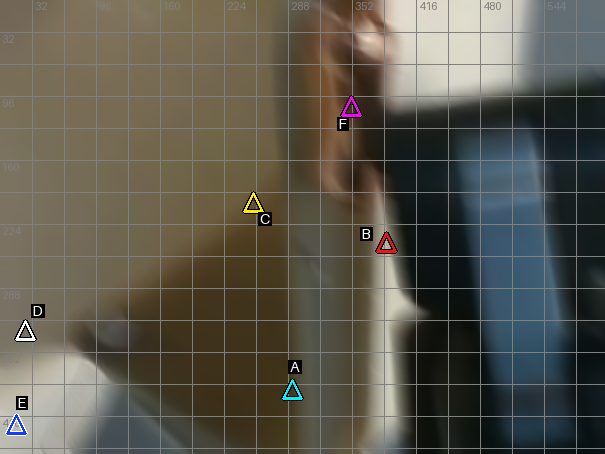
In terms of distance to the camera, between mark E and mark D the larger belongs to mark E.
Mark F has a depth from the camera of twenty-five centimetres.
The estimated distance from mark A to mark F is sixteen centimetres.
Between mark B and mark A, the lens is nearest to mark B.
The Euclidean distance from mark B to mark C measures seventeen centimetres.
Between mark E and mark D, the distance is twenty-three centimetres.
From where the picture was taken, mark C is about forty-five centimetres away.
